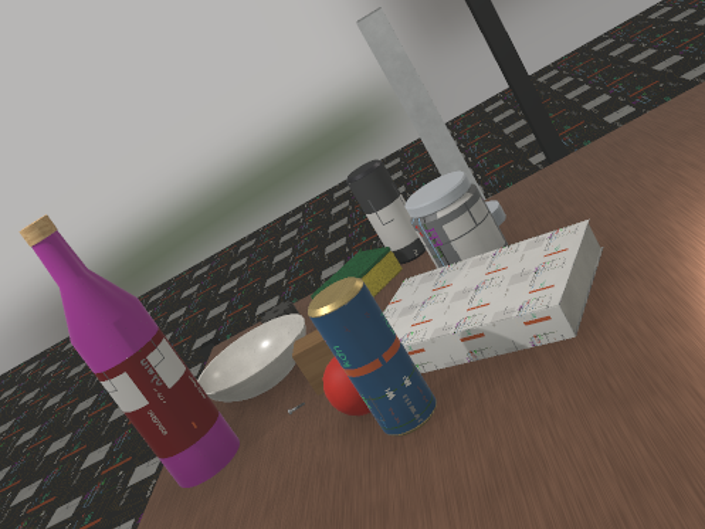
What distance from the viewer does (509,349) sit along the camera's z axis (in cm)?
69.4

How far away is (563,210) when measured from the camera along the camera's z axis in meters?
0.909

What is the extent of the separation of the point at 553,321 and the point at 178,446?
0.384 m

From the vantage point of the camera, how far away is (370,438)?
2.280ft

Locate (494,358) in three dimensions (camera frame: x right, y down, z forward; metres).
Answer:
(0.125, 0.082, 0.702)

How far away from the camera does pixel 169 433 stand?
0.779 metres

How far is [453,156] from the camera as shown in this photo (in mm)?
2889

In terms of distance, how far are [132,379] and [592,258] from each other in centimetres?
45.1

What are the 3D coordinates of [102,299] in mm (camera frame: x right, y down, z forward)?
(-237, 34, 753)

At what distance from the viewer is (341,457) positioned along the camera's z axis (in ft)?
2.280

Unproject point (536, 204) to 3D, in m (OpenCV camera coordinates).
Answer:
(0.225, -0.073, 0.970)

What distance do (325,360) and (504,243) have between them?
24.0cm

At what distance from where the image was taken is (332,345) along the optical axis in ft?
2.118

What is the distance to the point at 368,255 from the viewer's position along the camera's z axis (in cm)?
103.0

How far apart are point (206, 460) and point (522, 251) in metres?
0.376

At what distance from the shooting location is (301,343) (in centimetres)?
83.4
